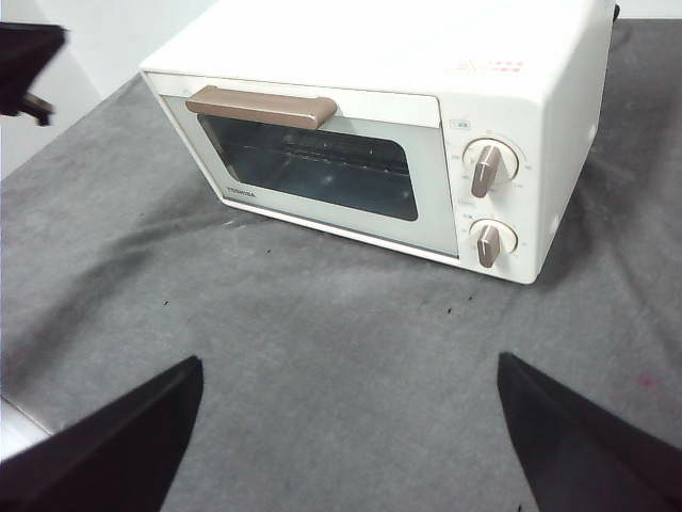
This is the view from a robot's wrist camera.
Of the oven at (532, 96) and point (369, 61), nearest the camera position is the oven at (532, 96).
